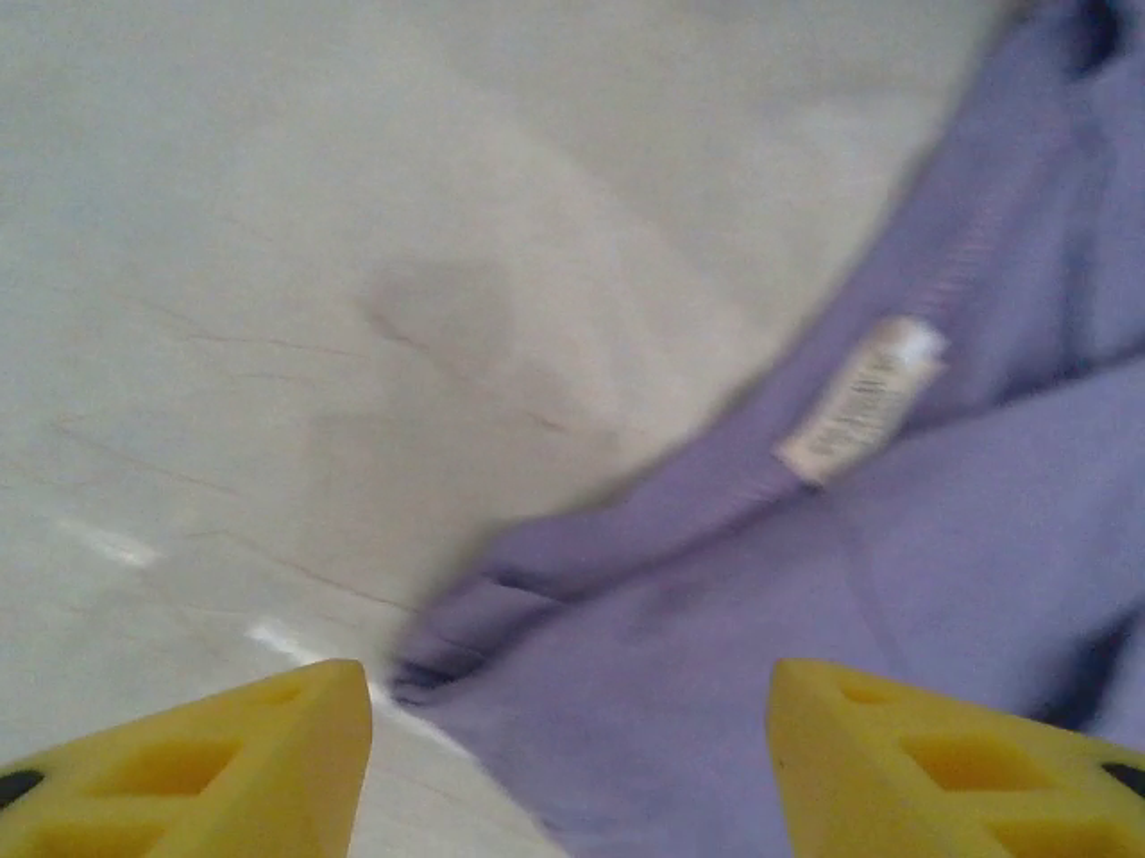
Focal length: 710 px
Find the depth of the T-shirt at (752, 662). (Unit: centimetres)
16.4 cm.
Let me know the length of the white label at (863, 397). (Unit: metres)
0.046 m.
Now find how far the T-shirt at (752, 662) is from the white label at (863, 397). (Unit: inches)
2.6 in.
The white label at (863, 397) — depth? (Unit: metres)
0.159 m.
